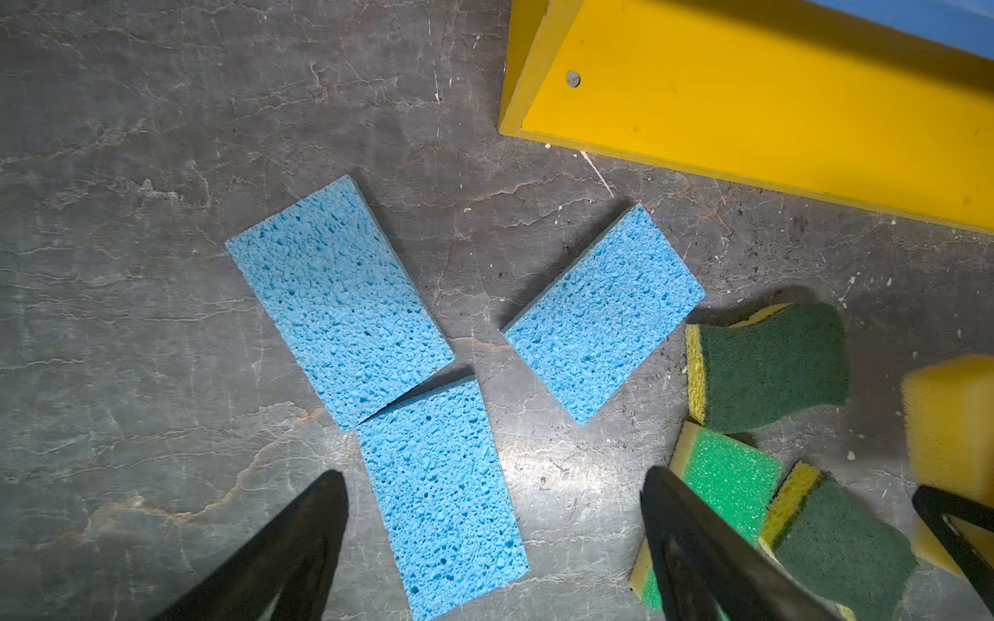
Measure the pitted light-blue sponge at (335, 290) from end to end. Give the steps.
Real size ≈ 11.7 cm
Edge pixels: (286, 209), (399, 395)
Size in pixels = sqrt((399 - 286)^2 + (395 - 209)^2) = 218 px
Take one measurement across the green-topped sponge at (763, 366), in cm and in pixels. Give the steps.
Real size ≈ 11.3 cm
Edge pixels: (688, 384), (844, 348)
Size in pixels = sqrt((844 - 688)^2 + (384 - 348)^2) = 160 px
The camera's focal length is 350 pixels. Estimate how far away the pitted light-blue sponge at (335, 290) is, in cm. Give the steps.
Depth = focal length * real size / size in pixels = 350 * 11.7 / 218 = 18.8 cm
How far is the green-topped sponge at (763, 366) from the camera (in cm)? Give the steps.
Depth = focal length * real size / size in pixels = 350 * 11.3 / 160 = 24.7 cm
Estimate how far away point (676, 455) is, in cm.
24.2
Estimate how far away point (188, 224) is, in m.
0.199
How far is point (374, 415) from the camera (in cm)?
20.4
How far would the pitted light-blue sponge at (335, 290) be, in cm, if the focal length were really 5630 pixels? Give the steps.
Depth = focal length * real size / size in pixels = 5630 * 11.7 / 218 = 302.2 cm
